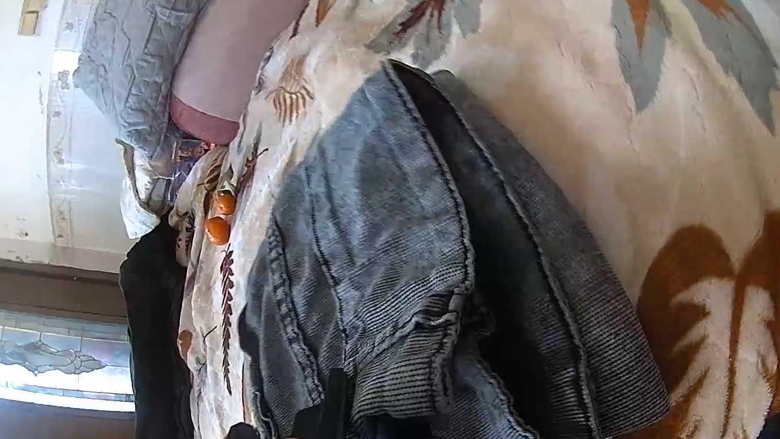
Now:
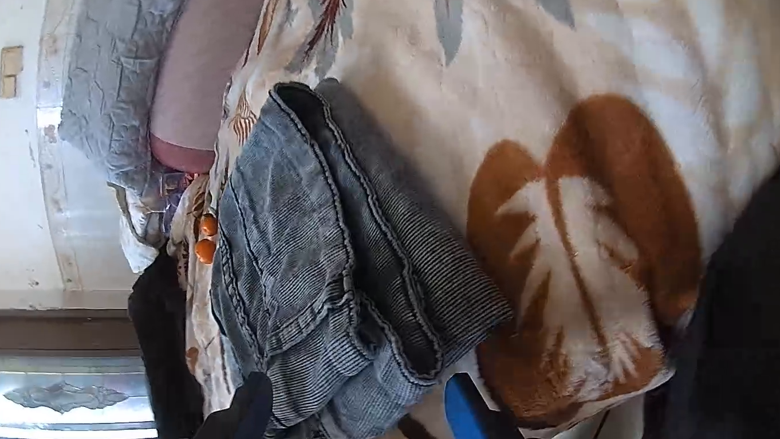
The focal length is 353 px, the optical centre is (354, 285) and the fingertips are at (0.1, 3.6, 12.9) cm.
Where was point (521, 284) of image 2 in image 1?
[678, 377]
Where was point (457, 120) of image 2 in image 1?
[646, 181]
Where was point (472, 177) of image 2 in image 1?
[656, 250]
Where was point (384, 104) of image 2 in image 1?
[534, 122]
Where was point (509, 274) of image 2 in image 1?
[668, 366]
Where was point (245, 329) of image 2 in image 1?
[299, 347]
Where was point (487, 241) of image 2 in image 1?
[656, 326]
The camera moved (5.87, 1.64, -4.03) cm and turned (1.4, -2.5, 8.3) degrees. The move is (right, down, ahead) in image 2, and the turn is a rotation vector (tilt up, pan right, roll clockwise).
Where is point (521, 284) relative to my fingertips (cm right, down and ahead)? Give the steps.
Same point in image 1: (678, 377)
Lens distortion: too large to triangulate
Depth: about 11.1 cm
Right of the camera: about 5.7 cm
Down from the camera: about 0.0 cm
From the fingertips = (right, down, depth) - fingertips = (5.7, 0.0, 11.1) - (0.1, 3.6, 12.9) = (5.6, -3.6, -1.8) cm
Between the fingers? no
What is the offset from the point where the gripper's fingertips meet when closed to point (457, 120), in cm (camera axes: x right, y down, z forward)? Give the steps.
Same point in image 1: (646, 181)
Lens distortion: too large to triangulate
Depth: about 12.4 cm
Right of the camera: about 4.1 cm
Down from the camera: about -6.5 cm
From the fingertips = (right, down, depth) - fingertips = (4.1, -6.5, 12.4) - (0.1, 3.6, 12.9) = (4.0, -10.1, -0.5) cm
Between the fingers? no
